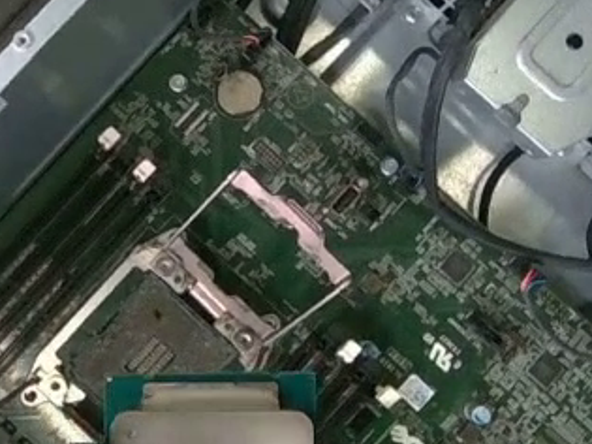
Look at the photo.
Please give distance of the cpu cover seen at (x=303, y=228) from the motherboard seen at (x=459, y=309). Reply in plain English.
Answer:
In the real scene, the cpu cover seen at (x=303, y=228) and the motherboard seen at (x=459, y=309) are separated by 7.7cm, point to point.
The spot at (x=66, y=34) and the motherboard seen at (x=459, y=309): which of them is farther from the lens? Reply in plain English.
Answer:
Of the spot at (x=66, y=34) and the motherboard seen at (x=459, y=309), the camera is farther from the motherboard seen at (x=459, y=309).
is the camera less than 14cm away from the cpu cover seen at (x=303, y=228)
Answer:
No.
